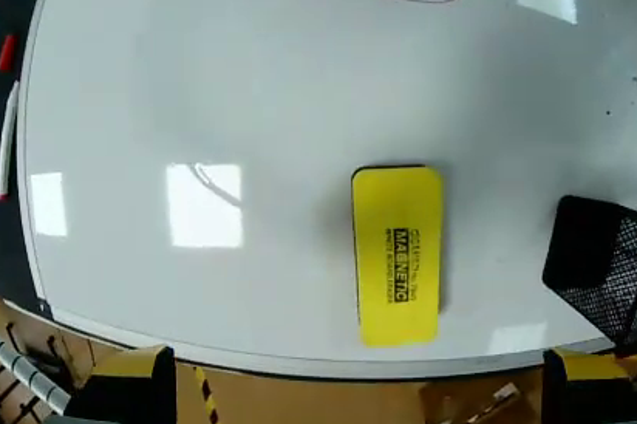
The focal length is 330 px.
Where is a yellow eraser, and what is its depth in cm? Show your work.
Pixel: (398, 201)
Opposite edges: (356, 256), (439, 256)
Size in pixels = 439 − 356 = 83 px
Actual size ≈ 4.8 cm
Depth = focal length × actual size ÷ size in pixels = 330 × 4.8 ÷ 83 = 19.1 cm
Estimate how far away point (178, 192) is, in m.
0.195
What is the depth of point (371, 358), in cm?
22.7
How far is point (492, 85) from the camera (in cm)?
18.7
